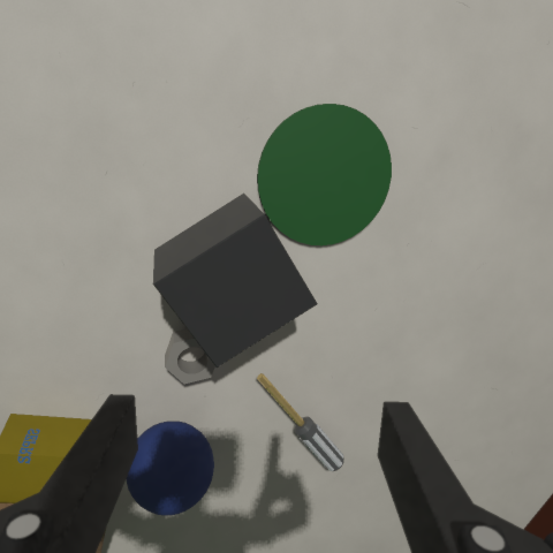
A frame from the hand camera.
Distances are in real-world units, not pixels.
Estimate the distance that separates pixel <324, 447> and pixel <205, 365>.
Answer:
~4.7 in
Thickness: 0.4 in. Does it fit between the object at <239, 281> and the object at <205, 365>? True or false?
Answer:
false
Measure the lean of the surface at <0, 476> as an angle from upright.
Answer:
~90°
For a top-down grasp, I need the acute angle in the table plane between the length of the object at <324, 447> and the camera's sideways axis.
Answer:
~56°
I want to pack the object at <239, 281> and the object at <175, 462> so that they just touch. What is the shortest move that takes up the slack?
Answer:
~2.7 in
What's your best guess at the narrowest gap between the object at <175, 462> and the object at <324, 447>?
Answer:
~2.1 in
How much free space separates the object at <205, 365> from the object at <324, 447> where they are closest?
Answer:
~1.4 in
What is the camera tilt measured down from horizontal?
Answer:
~66°
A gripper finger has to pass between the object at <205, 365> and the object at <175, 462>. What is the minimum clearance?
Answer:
~1.1 in
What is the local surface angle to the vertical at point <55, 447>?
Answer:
~0°
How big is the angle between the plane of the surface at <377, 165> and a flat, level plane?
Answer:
~0°
